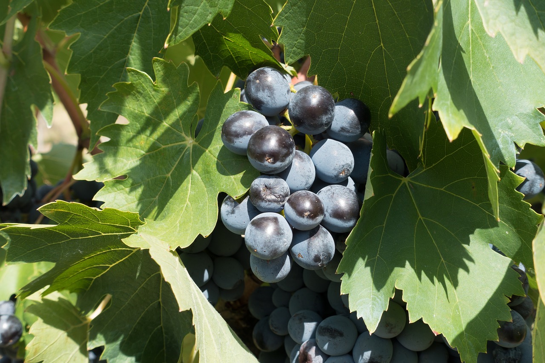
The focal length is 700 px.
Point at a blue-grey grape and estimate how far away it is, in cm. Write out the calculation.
Position in the image: (268, 91)
Endpoints: (253, 71), (281, 110)
Size in pixels = sqrt((281 - 253)^2 + (110 - 71)^2) = 48 px
True size: about 1.6 cm
Distance from the camera = focal length * true size / size in pixels = 700 * 1.6 / 48 = 23.3 cm
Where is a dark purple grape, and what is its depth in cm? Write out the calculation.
Position in the image: (311, 110)
Endpoints: (305, 133), (319, 85)
Size in pixels = sqrt((319 - 305)^2 + (133 - 85)^2) = 50 px
True size: about 1.6 cm
Distance from the camera = focal length * true size / size in pixels = 700 * 1.6 / 50 = 22.4 cm
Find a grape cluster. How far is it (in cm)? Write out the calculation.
Position in the image: (295, 175)
Endpoints: (282, 279), (303, 81)
Size in pixels = sqrt((303 - 282)^2 + (279 - 81)^2) = 199 px
True size: about 6.5 cm
Distance from the camera = focal length * true size / size in pixels = 700 * 6.5 / 199 = 22.9 cm
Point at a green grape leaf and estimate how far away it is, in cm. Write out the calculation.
Position in the image: (167, 156)
Endpoints: (156, 58), (179, 244)
Size in pixels = sqrt((179 - 156)^2 + (244 - 58)^2) = 187 px
True size: about 6.7 cm
Distance from the camera = focal length * true size / size in pixels = 700 * 6.7 / 187 = 25.1 cm
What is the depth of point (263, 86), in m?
0.23
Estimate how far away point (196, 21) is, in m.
0.23
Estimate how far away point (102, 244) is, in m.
0.24
